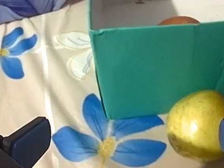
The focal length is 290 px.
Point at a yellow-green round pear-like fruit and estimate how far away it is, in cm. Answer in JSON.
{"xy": [196, 126], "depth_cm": 20.9}
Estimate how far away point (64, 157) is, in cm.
24.6
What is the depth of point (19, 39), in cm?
38.1
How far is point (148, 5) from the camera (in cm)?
42.1
